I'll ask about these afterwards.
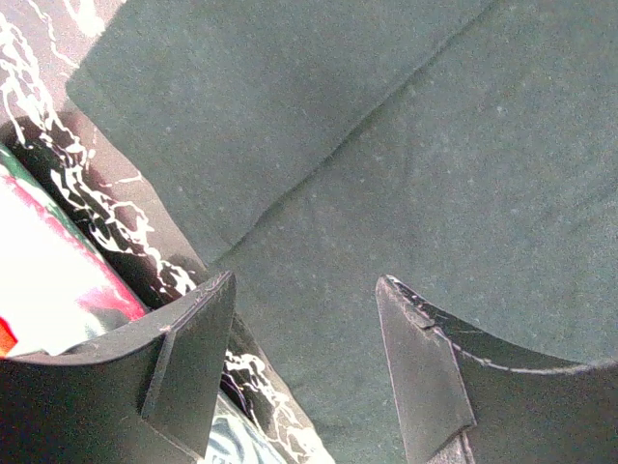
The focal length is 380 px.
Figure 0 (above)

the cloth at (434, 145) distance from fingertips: 0.097 metres
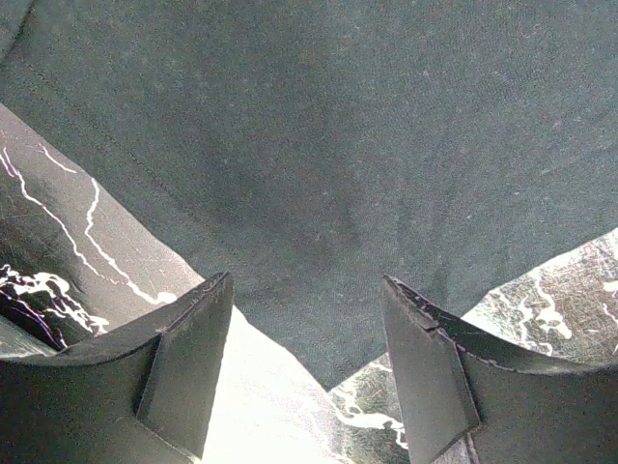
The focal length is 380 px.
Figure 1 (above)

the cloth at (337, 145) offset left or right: right 0.013 metres
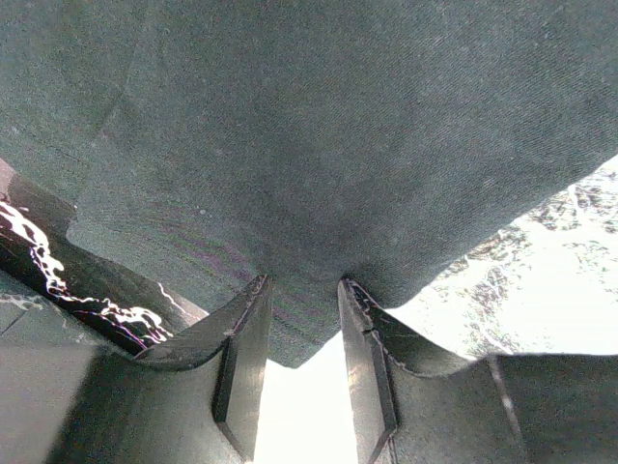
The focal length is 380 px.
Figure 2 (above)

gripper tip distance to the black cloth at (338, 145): 0.058 metres
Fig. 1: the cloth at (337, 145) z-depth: 0.155 metres
